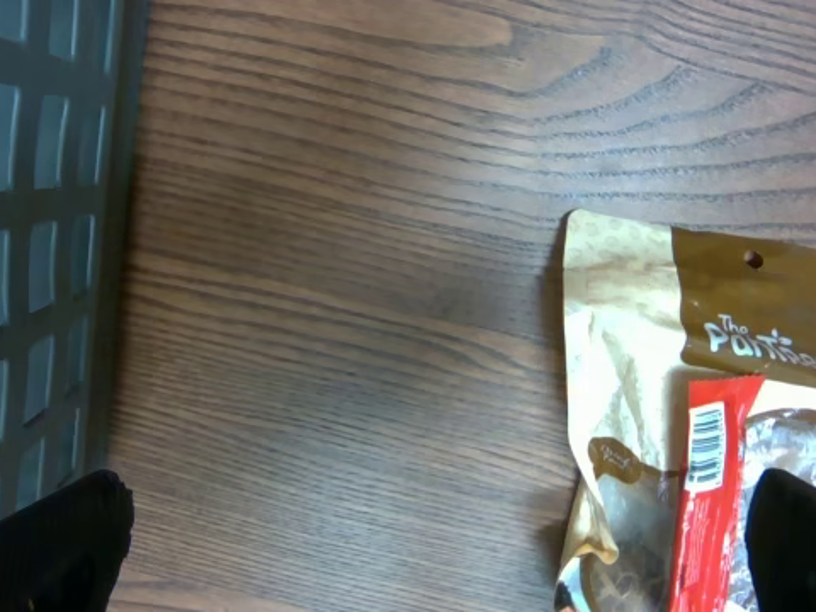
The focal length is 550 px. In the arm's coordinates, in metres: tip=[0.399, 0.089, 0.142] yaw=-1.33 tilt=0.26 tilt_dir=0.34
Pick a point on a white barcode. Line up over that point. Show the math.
White barcode: at (706, 417)
Going straight down, the gripper lands at: (434, 317)
Error right in the picture ≈ 0.102 m
Error up in the picture ≈ -0.026 m
Picture right, in the arm's axes = (cos(yaw), sin(yaw)) = (cos(-1.33), sin(-1.33)) = (0.238, -0.971)
Picture up, in the arm's axes = (-sin(yaw), cos(yaw)) = (0.971, 0.238)
Move = error right × picture right + error up × picture up = 0.102 × (0.238, -0.971) + (-0.026) × (0.971, 0.238) = (-0.001, -0.105) m
New position = tip + move = (0.399, 0.089) + (-0.001, -0.105) = (0.398, -0.016) m
Length of the move = √((-0.001)² + (-0.105)²) = 0.105 m
Lined up before the move (within 0.02 m)? 0.105 ≥ 0.02, so no
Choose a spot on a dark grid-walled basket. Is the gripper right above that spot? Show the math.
Dark grid-walled basket: at (11, 73)
Going straight down, the gripper lands at: (434, 317)
Error right in the picture ≈ -0.105 m
Error up in the picture ≈ 0.083 m
Picture right, in the arm's axes = (cos(yaw), sin(yaw)) = (cos(-1.33), sin(-1.33)) = (0.238, -0.971)
Picture up, in the arm's axes = (-sin(yaw), cos(yaw)) = (0.971, 0.238)
Move = error right × picture right + error up × picture up = -0.105 × (0.238, -0.971) + 0.083 × (0.971, 0.238) = (0.056, 0.122) m
New position = tip + move = (0.399, 0.089) + (0.056, 0.122) = (0.455, 0.211) m
Length of the move = √(0.056² + 0.122²) = 0.134 m
Lined up (within 0.02 m)? 0.134 ≥ 0.02, so no
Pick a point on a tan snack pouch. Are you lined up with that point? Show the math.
Tan snack pouch: at (694, 305)
Going straight down, the gripper lands at: (434, 317)
Error right in the picture ≈ 0.102 m
Error up in the picture ≈ 0.012 m
Picture right, in the arm's axes = (cos(yaw), sin(yaw)) = (cos(-1.33), sin(-1.33)) = (0.238, -0.971)
Picture up, in the arm's axes = (-sin(yaw), cos(yaw)) = (0.971, 0.238)
Move = error right × picture right + error up × picture up = 0.102 × (0.238, -0.971) + 0.012 × (0.971, 0.238) = (0.036, -0.096) m
New position = tip + move = (0.399, 0.089) + (0.036, -0.096) = (0.435, -0.007) m
Length of the move = √(0.036² + (-0.096)²) = 0.103 m
Lined up (within 0.02 m)? 0.103 ≥ 0.02, so no
